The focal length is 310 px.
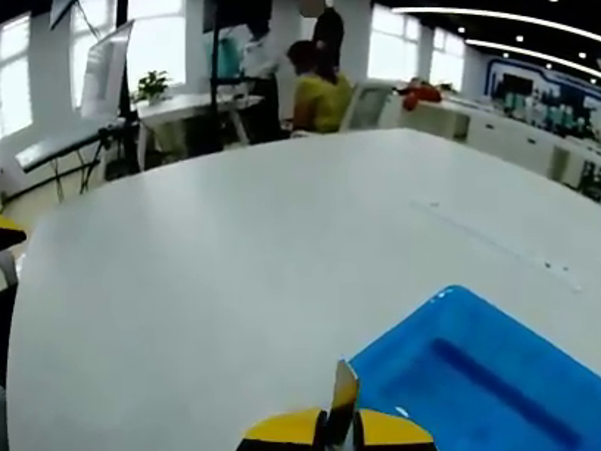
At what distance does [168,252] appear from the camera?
0.341 m

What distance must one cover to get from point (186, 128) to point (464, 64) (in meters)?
5.269

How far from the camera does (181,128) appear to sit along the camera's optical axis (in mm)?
2458

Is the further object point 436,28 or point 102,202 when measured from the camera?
point 436,28

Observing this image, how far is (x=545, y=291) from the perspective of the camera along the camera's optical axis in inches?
10.60

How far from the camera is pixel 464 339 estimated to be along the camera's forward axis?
7.77 inches

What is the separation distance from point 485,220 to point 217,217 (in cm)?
39.8

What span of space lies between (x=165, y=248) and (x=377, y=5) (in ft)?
18.541

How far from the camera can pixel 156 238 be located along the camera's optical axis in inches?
14.51

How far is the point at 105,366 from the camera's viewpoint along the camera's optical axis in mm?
196

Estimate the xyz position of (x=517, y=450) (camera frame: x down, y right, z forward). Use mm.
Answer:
(144, 138, 124)

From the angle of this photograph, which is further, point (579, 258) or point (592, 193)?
point (592, 193)

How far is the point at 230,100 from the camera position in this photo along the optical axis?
191.7cm

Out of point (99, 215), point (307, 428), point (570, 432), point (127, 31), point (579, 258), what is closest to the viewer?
point (307, 428)

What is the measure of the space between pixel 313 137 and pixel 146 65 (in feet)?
12.804

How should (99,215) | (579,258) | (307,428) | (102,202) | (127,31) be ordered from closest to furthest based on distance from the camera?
1. (307,428)
2. (579,258)
3. (99,215)
4. (102,202)
5. (127,31)

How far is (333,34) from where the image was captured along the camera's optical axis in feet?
6.587

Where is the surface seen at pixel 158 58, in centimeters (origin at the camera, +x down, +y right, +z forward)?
(-230.5, -198.5, 348.9)

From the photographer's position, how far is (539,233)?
392mm

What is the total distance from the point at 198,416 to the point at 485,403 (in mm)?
199

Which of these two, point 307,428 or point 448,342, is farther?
point 448,342

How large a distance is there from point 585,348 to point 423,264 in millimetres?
206

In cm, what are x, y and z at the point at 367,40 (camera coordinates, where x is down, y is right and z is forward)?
(-255.0, 82.3, 363.2)
